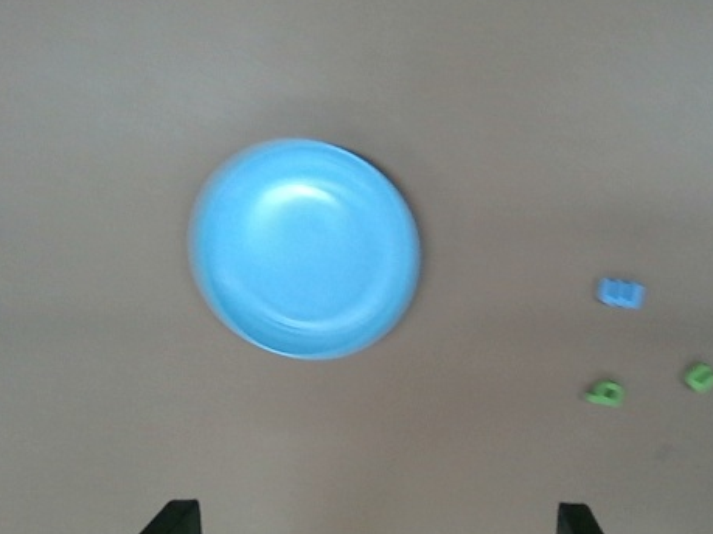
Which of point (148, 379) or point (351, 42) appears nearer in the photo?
point (351, 42)

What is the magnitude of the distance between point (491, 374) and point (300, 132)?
0.965 ft

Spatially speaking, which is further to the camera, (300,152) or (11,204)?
(11,204)

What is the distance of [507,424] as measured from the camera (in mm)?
595

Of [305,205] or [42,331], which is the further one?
[42,331]

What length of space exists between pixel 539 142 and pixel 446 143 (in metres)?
0.084

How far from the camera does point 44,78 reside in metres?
0.573

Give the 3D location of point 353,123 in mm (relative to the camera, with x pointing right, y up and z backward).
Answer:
(-1, 128, -553)

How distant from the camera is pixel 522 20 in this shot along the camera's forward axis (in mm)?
522

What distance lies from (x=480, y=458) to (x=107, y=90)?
0.499 m

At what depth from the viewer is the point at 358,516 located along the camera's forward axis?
63.2 centimetres

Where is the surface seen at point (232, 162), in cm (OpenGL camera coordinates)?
(-11.2, 9.5, -57.1)

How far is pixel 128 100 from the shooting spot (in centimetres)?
56.9

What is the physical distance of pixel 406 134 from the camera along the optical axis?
21.65 inches

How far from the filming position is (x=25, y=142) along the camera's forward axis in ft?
1.922

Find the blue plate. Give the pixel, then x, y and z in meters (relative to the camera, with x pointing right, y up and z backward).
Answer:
[302,250], at (-0.050, 0.014, -0.576)

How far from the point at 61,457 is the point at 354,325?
34.7 cm

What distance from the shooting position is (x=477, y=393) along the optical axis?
59.1cm
